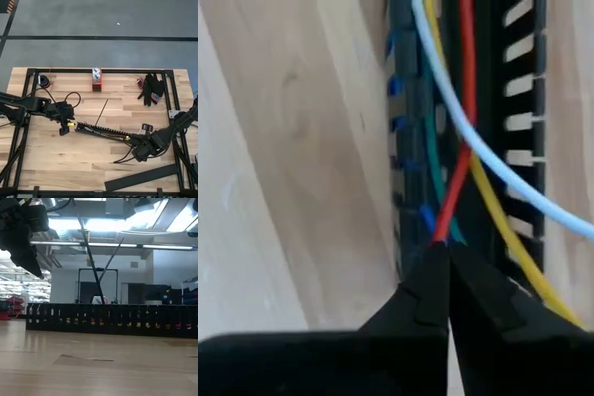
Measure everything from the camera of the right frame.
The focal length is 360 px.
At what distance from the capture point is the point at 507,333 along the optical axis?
2.34 inches

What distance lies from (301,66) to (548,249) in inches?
5.69

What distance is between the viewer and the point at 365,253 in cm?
16.4

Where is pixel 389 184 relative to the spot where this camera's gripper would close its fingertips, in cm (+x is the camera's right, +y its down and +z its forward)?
(-2.1, -2.4, 5.3)

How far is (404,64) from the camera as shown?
140 millimetres

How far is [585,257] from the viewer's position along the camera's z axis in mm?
179

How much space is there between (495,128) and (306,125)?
0.273ft

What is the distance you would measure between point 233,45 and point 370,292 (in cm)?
12.0

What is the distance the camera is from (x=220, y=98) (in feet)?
0.491

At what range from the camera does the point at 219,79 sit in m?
0.149

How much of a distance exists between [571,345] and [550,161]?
0.145 meters

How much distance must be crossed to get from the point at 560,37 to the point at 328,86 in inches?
4.35

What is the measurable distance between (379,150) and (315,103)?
0.033 m

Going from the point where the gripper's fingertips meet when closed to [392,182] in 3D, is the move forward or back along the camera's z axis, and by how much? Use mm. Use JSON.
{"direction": "forward", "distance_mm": 50}

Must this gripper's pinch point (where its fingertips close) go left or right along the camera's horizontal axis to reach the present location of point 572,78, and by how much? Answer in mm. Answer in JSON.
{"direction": "right", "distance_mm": 67}

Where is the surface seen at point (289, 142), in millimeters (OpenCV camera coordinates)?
(-45, -24, 154)

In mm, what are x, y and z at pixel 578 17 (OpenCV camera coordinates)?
(87, -86, 162)

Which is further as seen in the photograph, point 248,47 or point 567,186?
point 567,186

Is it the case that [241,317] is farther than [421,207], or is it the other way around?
[241,317]

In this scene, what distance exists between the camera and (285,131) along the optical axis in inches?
6.05

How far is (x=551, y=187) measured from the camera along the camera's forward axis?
172mm

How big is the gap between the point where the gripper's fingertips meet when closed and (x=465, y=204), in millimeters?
52

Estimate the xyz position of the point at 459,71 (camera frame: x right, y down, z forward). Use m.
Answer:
(0.028, -0.055, 0.152)

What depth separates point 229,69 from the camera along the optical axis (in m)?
0.149
